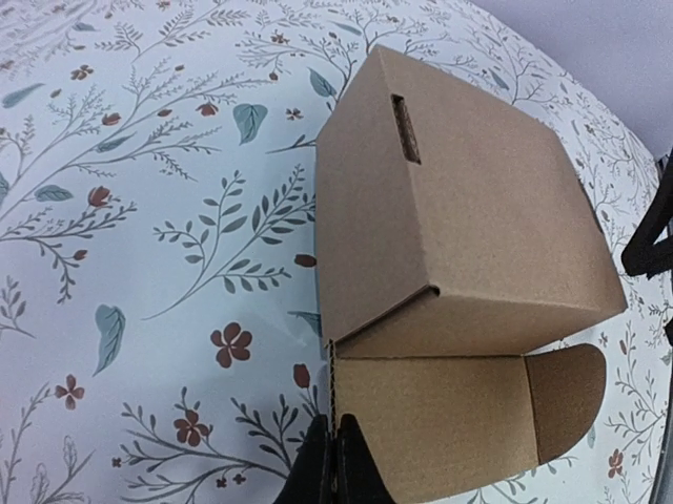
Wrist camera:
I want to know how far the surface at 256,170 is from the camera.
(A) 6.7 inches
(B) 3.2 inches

A

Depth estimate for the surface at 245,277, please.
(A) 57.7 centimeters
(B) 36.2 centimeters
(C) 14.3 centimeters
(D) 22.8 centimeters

C

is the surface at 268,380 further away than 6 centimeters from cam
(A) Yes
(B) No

A

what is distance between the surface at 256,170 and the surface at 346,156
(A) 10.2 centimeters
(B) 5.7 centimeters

B

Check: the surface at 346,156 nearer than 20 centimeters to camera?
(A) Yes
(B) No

A

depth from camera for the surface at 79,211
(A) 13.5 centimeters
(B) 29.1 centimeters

A

